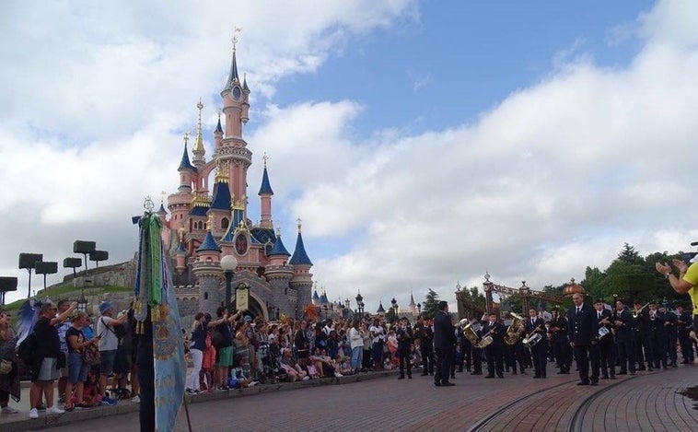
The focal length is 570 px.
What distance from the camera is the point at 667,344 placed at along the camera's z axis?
55.2 ft

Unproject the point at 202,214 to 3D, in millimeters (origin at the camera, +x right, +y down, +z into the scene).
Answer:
(-17833, -224, 69312)

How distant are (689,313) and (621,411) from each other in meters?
11.8

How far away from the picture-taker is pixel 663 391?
9.60m

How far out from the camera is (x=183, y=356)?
6.24 meters

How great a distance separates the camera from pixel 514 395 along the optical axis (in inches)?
391

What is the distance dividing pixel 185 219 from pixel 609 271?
54.2 meters

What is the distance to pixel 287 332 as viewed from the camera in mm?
16812

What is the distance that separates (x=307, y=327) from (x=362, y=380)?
2315mm

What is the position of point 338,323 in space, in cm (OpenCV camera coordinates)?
(-37, 372, 1973)

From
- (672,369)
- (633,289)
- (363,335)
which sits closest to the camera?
(672,369)

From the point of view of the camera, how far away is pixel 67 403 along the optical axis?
939 centimetres

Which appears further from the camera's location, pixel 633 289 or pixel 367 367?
pixel 633 289

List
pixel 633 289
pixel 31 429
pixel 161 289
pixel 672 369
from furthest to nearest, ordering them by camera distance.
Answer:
1. pixel 633 289
2. pixel 672 369
3. pixel 31 429
4. pixel 161 289

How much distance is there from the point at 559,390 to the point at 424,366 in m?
6.88

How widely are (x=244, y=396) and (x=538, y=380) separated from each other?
6.76 meters

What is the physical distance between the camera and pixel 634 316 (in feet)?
51.2

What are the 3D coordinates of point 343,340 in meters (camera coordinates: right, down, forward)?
(-0.20, 4.10, 18.84)

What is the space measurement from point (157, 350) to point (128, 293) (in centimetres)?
5912

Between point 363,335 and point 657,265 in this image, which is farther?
point 363,335

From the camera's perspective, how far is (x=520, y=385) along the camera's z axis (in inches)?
478

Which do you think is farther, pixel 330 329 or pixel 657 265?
pixel 330 329

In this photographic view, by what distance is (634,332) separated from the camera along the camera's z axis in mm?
14648
